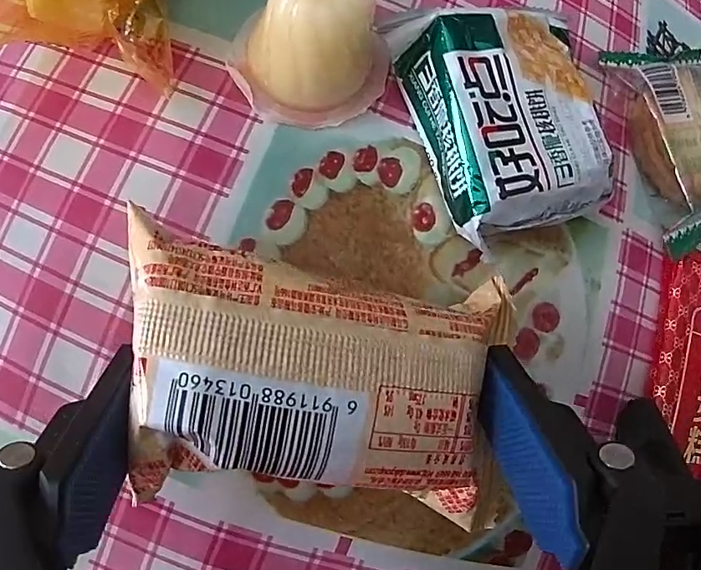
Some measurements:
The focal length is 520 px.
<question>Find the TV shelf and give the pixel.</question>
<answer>I don't see a TV shelf.</answer>
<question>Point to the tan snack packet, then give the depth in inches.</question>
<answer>(312, 381), 3.8 inches</answer>
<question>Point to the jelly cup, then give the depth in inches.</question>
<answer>(312, 38), 4.6 inches</answer>
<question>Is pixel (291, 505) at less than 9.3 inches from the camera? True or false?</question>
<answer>True.</answer>
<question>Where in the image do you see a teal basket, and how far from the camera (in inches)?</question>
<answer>The camera can't see the teal basket from here.</answer>
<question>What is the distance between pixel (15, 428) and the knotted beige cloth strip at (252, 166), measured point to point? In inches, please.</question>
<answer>This photo doesn't show any knotted beige cloth strip.</answer>
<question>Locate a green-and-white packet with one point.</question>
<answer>(504, 121)</answer>
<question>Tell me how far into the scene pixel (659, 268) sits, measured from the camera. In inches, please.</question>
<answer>6.4 inches.</answer>
